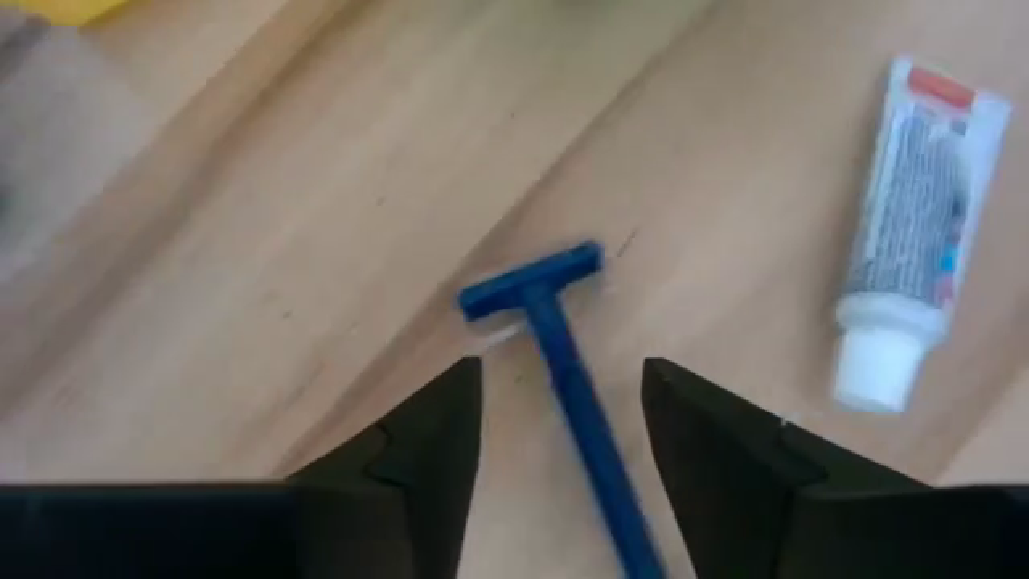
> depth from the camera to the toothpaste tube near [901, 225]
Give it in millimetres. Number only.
138
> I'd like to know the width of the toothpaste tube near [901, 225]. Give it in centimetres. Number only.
3.2
